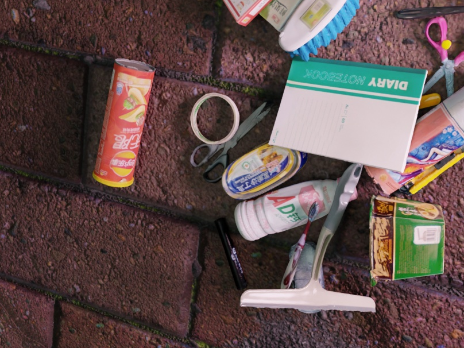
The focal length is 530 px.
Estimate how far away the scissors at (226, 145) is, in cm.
89.3
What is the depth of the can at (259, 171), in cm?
86.1
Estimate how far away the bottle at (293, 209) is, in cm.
85.0
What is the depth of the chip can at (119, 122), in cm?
91.9
